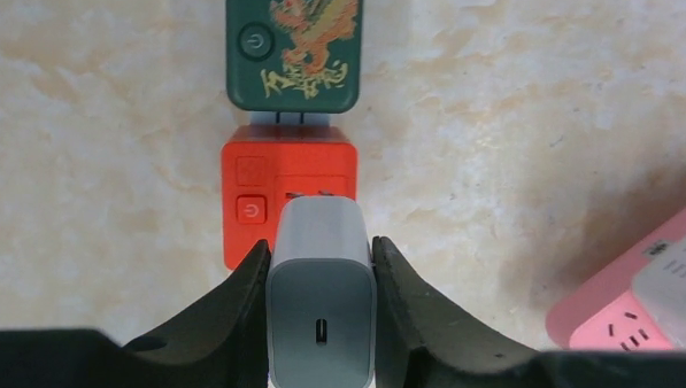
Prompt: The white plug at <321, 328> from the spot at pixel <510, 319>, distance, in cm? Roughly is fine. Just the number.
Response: 25

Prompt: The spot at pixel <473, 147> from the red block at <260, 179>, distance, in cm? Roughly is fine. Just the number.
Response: 15

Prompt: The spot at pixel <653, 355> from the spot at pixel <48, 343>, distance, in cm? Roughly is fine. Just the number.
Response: 4

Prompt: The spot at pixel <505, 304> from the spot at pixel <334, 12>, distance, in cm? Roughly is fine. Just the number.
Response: 23

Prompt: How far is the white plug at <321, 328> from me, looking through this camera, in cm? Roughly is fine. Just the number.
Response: 12

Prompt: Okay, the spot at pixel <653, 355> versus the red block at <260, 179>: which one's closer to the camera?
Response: spot at pixel <653, 355>

